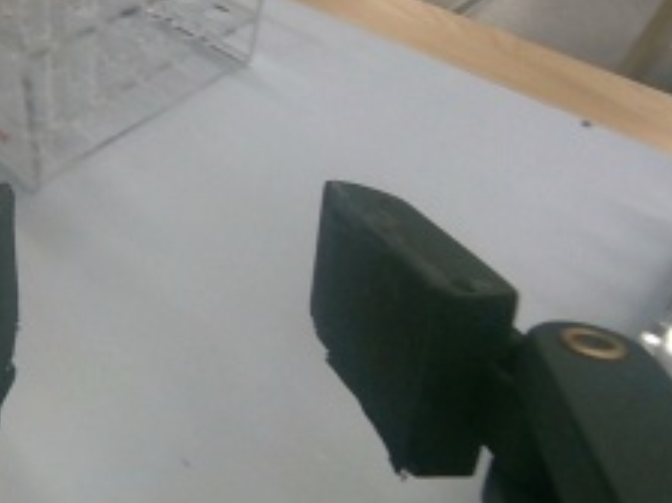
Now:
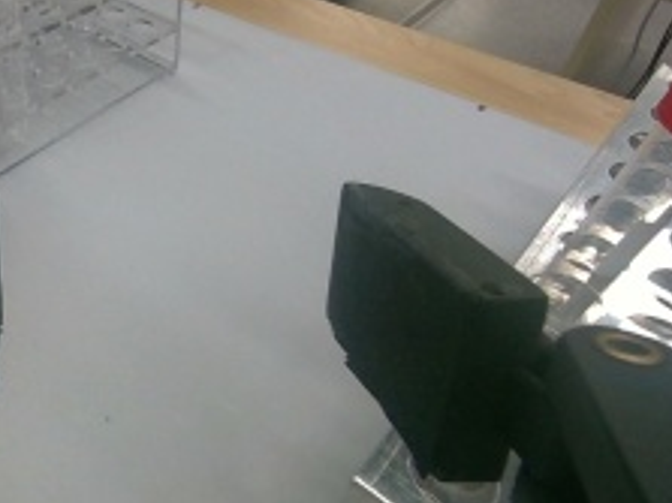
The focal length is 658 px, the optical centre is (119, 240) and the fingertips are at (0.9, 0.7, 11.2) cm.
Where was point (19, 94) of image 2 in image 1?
[87, 84]
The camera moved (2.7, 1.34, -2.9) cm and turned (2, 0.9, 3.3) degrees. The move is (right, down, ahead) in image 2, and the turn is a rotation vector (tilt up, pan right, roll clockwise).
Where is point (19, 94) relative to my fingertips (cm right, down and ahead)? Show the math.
Same point in image 1: (87, 84)
Lens distortion: small
With the camera's turn undone = (87, 84) rotated by (-2, -0.9, -3.3) degrees = (69, 110)
Parallax in x = 69 − 19 = 50 px
Pixels from centre = 69 − 119 = -50 px
Depth = (focal length × move right − pixels from centre × move ahead) ÷ parallax = (658 × 2.7 − (-50) × (-2.9)) ÷ 50 = (1776.6 − 145) ÷ 50 = 1631.6 ÷ 50 = 32.6 cm
Right of the camera = (x − centre x) × depth ÷ focal length = (19 − 119) × 32.6 ÷ 658 = -5.0 cm
Down from the camera = (y − centre y) × depth ÷ focal length = (94 − 240) × 32.6 ÷ 658 = -7.2 cm
From the fingertips = (right, down, depth) − fingertips = (-5.0, -7.2, 32.6) − (0.9, 0.7, 11.2) = (-5.9, -7.9, 21.4) cm
Between the fingers? no
